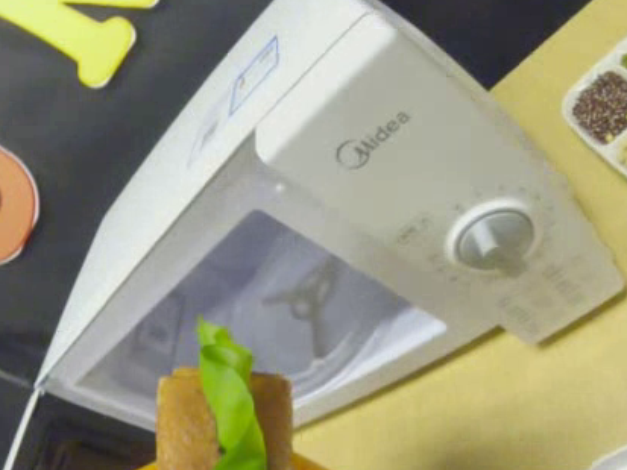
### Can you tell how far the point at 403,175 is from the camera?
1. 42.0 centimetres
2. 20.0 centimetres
2

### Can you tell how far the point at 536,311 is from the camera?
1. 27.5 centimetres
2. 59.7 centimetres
1

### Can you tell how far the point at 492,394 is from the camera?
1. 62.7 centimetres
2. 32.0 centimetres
2

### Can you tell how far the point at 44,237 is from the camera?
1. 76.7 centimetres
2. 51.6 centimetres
1

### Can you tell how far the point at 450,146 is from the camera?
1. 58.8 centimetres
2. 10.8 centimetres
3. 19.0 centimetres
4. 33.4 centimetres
3

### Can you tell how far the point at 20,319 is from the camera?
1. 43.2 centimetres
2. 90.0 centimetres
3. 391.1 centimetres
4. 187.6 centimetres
2

